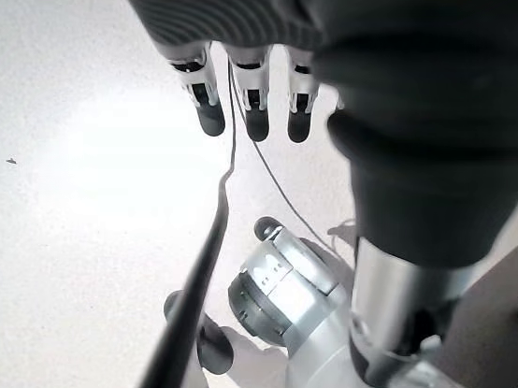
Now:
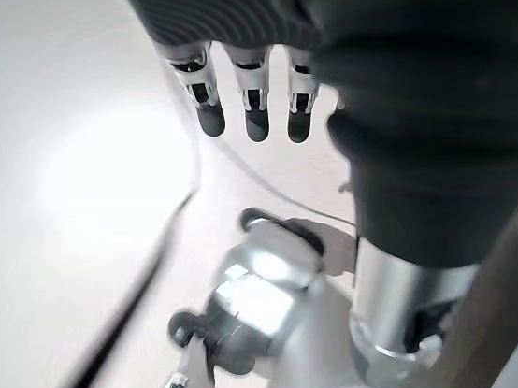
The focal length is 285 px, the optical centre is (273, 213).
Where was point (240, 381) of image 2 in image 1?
[209, 376]
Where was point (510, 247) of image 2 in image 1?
[498, 323]
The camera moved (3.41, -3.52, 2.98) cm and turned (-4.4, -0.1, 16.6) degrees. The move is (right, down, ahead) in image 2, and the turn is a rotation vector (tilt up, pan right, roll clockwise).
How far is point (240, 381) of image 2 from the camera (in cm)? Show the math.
Same point in image 1: (209, 376)
Lens distortion: small
With the camera's turn undone = (209, 376) rotated by (4.4, 0.1, -16.6) degrees = (256, 359)
Disparity in y = 359 - 381 = -22 px
Pixels from centre = 359 - 213 = 146 px
Depth = (focal length * move down - pixels from centre * move ahead) / disparity = (285 * (-3.52) - 146 * 2.98) / (-22) = (-1003.2 - 435.08) / (-22) = -1438.28 / (-22) = 65.4 cm
